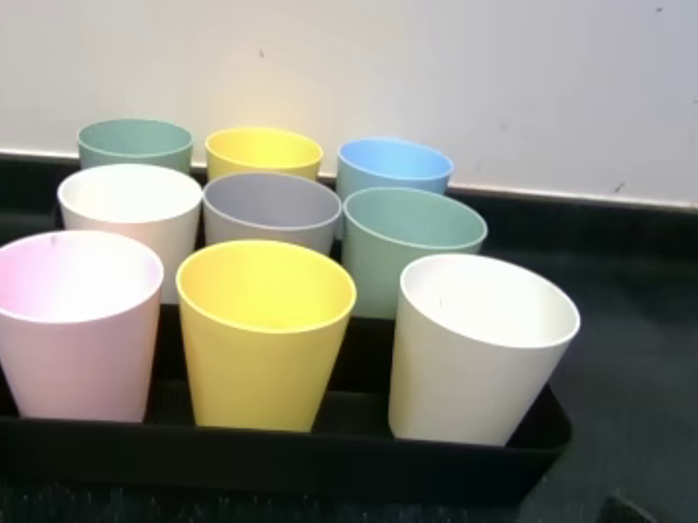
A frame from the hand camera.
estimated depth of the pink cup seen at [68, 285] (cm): 31
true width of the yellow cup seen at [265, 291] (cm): 7
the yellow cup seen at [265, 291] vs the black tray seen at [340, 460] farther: yellow cup
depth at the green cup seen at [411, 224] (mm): 406
